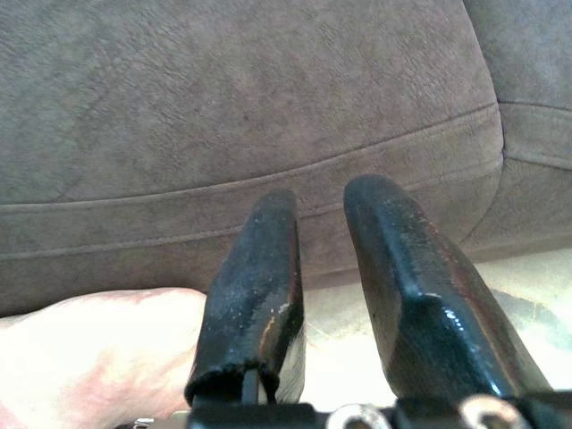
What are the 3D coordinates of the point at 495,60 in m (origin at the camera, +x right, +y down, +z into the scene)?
(0.154, -0.108, 0.262)

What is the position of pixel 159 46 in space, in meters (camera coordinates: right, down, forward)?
(-0.072, -0.092, 0.203)

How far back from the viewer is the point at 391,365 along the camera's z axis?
0.246 ft

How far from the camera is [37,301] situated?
254 millimetres

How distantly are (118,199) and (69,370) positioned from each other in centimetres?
11.7

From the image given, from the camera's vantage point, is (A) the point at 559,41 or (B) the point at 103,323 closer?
(B) the point at 103,323

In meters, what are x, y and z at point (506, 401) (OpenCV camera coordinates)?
(0.034, 0.030, 0.055)

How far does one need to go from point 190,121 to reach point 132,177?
47 mm

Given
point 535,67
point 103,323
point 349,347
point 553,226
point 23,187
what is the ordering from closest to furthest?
point 23,187 < point 103,323 < point 535,67 < point 553,226 < point 349,347

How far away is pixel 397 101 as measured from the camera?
233 mm

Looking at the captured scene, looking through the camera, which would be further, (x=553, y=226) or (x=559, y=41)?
(x=553, y=226)

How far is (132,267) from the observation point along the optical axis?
24.6cm

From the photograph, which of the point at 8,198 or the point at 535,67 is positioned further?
the point at 535,67

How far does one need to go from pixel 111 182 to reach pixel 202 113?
6.6 cm

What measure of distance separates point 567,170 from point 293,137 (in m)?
0.228

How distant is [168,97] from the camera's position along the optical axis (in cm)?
20.2

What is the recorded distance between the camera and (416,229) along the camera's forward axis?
0.217 feet

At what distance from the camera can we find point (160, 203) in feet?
0.716

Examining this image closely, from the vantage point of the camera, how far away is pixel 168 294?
0.246 metres

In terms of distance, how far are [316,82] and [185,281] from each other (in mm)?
173

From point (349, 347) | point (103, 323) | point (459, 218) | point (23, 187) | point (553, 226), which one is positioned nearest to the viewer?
point (23, 187)

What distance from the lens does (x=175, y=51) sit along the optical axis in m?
0.204

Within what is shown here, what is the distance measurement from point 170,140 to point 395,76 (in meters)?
0.148
